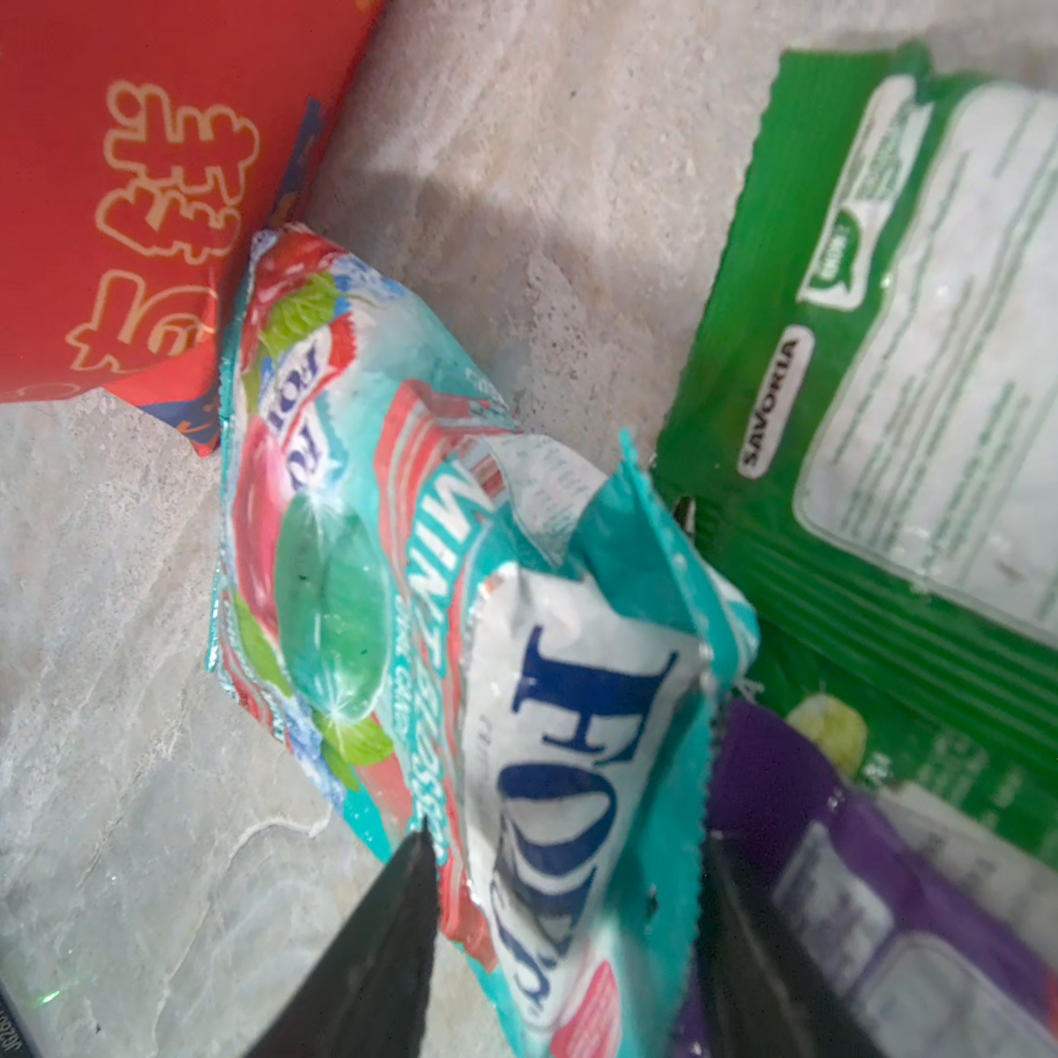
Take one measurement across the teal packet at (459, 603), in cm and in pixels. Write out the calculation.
Physical span ≈ 12.6 cm
Opposite edges: (239, 325), (697, 904)
Span in the image = √((697 − 239)² + (904 − 325)²) = 738 px
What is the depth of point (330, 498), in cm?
10.1
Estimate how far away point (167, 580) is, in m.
0.214
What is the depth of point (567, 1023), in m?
0.100
